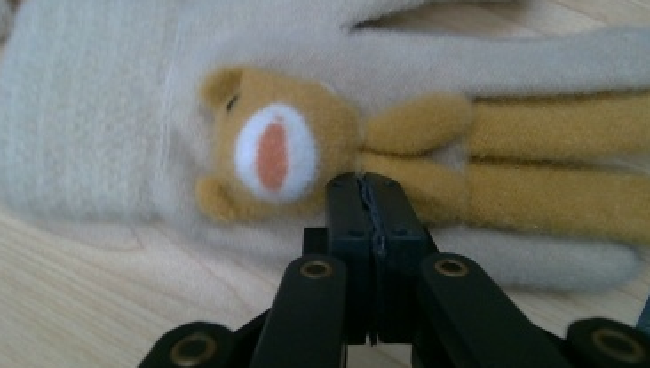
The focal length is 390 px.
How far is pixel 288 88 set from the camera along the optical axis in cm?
9.7

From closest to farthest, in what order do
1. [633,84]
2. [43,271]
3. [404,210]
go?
[404,210], [633,84], [43,271]

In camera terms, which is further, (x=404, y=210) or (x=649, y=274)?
(x=649, y=274)

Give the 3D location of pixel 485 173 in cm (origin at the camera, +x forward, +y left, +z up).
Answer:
(11.0, -4.6, 0.3)

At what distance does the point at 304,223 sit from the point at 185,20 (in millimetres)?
76

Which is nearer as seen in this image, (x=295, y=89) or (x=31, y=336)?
(x=295, y=89)

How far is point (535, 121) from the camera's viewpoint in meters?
0.106

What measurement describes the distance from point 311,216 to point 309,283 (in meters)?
0.034

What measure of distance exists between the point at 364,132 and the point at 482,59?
0.129 ft

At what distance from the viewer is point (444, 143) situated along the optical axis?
0.108m

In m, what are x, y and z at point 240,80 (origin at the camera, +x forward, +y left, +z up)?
(0.102, 0.022, 0.027)

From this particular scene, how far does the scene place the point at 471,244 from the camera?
0.095 m

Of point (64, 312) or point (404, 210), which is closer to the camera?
point (404, 210)

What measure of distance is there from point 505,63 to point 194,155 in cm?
9.2

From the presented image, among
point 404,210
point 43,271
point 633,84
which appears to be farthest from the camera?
point 43,271

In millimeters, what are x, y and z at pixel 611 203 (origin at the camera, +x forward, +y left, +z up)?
(106, -79, -5)

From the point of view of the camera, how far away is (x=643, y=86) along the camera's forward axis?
0.342ft

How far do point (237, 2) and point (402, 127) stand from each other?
65 mm

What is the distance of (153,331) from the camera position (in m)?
0.121

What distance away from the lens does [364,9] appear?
0.112 meters

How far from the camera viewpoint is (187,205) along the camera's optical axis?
11.3 cm

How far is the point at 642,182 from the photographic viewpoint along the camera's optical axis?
0.107m

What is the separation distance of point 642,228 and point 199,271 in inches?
5.07
